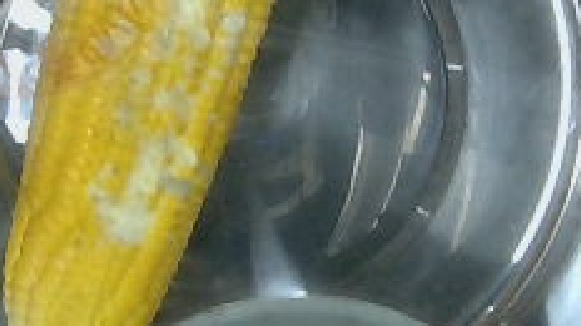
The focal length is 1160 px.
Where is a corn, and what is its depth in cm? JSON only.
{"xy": [161, 23], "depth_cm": 26.9}
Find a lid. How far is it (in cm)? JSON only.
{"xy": [444, 8], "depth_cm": 28.8}
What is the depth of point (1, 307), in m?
0.28
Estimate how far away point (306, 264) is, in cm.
30.8
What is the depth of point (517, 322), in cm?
28.8
